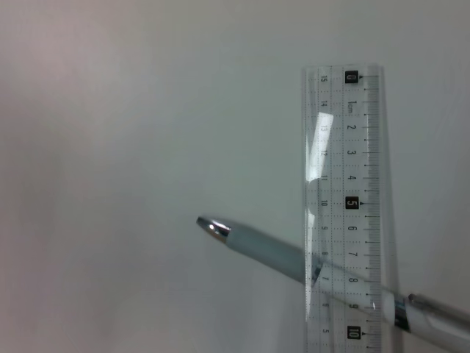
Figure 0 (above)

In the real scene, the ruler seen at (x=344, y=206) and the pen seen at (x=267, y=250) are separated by four centimetres, point to point.
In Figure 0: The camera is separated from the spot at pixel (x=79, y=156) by twenty-two centimetres.
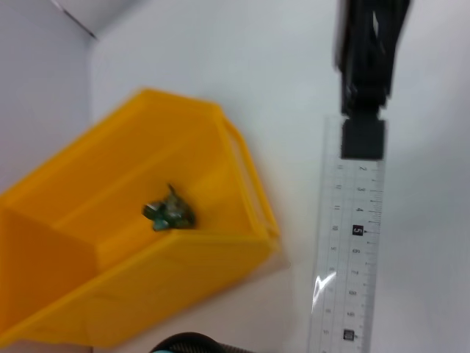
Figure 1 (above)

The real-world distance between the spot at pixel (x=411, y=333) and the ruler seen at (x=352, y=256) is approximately seven centimetres.
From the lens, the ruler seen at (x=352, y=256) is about thirty-four centimetres away.
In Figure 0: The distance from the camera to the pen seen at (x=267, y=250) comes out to nineteen centimetres.
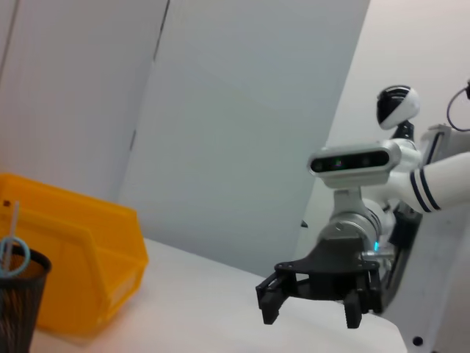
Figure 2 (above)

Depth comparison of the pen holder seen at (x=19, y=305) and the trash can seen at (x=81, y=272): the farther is the trash can.
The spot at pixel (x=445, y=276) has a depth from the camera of one hundred eighty-nine centimetres.
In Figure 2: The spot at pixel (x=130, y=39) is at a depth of eighty-two centimetres.
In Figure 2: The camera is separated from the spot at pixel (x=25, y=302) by thirty-four centimetres.
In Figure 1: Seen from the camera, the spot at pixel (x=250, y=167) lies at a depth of thirty-nine centimetres.
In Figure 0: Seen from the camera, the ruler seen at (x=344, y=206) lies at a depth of nineteen centimetres.
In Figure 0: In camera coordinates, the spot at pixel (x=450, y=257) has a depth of eighteen centimetres.
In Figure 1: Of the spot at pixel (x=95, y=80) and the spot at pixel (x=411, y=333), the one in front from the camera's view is the spot at pixel (x=411, y=333).
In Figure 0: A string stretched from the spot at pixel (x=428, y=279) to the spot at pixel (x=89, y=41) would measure eighteen centimetres.
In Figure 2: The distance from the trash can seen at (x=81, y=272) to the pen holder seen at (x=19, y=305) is eleven centimetres.
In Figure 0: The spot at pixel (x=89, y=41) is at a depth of twenty-one centimetres.
